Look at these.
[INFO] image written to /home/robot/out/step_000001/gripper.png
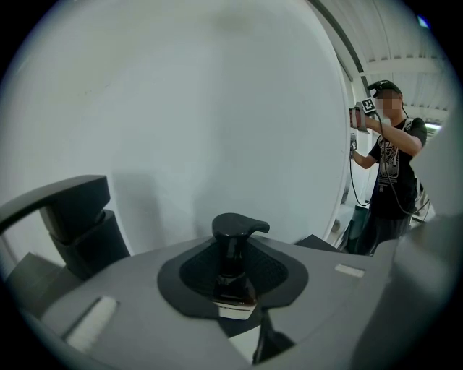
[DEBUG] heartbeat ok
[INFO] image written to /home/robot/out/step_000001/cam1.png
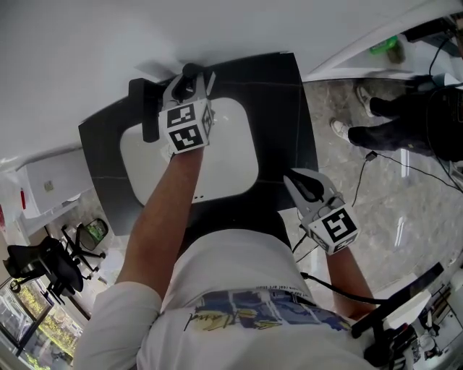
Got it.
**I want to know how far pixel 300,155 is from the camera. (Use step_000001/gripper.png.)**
7.0 inches

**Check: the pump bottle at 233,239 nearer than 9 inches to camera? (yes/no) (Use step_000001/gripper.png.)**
yes

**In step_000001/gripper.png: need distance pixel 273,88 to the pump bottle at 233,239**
8.0 inches

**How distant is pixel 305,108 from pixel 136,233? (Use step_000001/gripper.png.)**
12.8 inches

